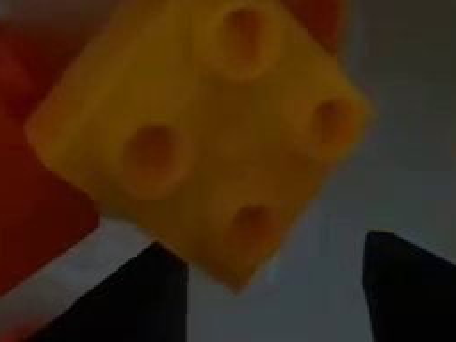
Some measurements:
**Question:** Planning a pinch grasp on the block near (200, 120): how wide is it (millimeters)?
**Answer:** about 37 millimetres

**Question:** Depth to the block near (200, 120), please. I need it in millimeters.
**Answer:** about 77 millimetres

